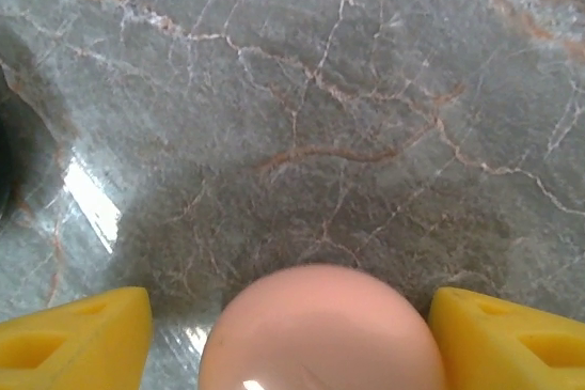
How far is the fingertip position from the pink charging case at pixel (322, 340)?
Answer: 1.8 cm
